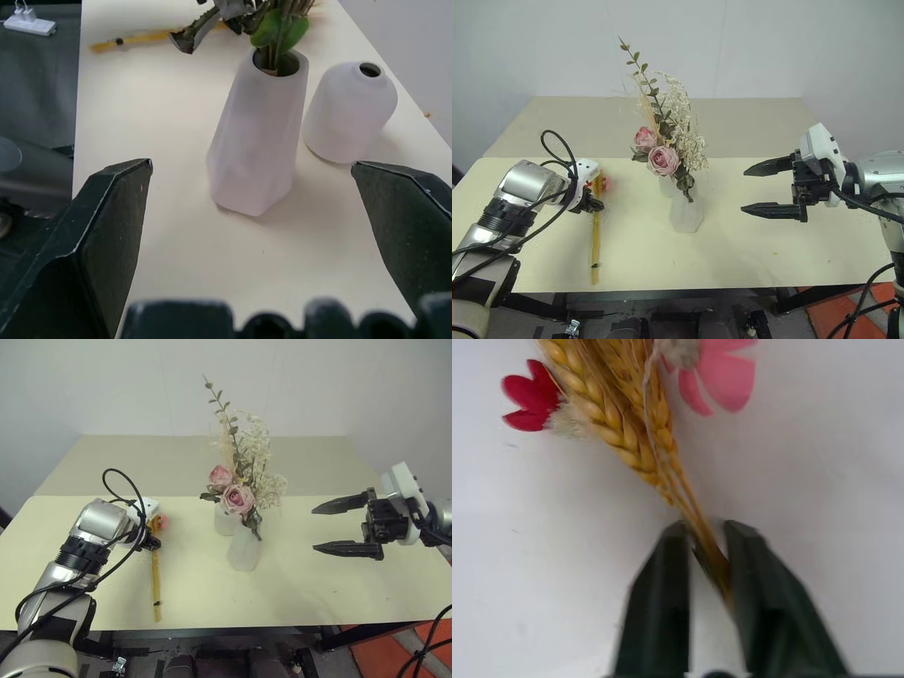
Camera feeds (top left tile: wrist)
What's the shorter vase @ (349,112)'s width?
A) 2.7 in B) 5.6 in
-> A) 2.7 in
What would a ruler say the shorter vase @ (349,112) is, lengthwise?
A) 4.0 in B) 2.4 in C) 0.9 in D) 1.5 in
-> A) 4.0 in
Tell me the distance from the viewpoint to the shorter vase @ (349,112).
A) 18.5 in B) 11.3 in
-> B) 11.3 in
